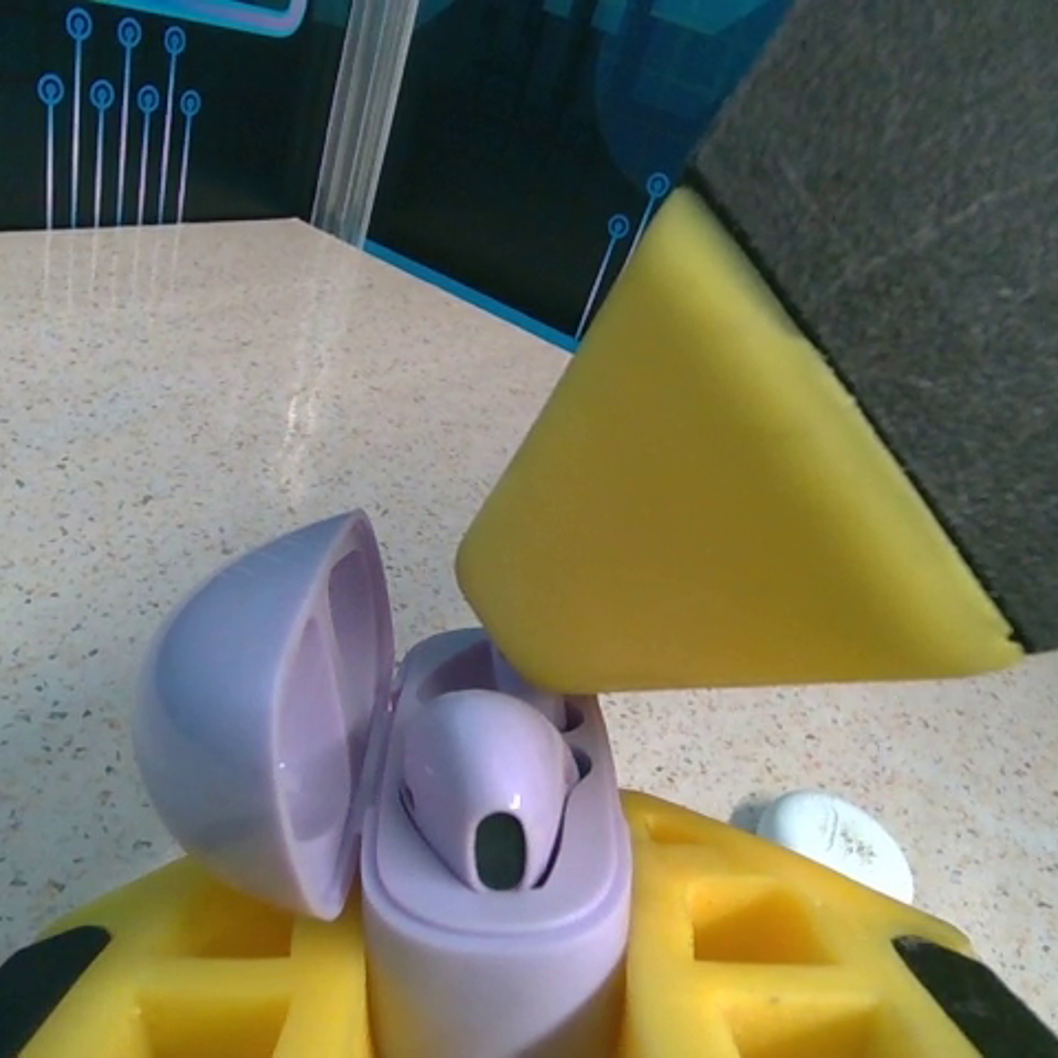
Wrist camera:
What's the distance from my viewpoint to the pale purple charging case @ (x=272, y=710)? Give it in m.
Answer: Somewhere near 0.056 m.
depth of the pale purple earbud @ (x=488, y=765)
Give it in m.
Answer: I'd estimate 0.060 m.
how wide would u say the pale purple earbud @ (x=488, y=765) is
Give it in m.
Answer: 0.012 m
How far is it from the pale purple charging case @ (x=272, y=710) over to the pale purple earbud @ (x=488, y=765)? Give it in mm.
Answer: That's roughly 16 mm.
